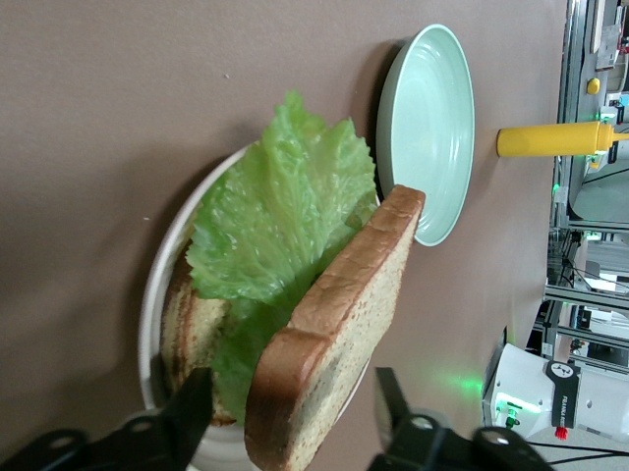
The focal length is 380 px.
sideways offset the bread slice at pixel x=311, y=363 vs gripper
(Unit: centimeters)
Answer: right: 0.8cm
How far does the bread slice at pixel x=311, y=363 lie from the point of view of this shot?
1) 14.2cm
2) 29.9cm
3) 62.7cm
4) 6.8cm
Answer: 1)
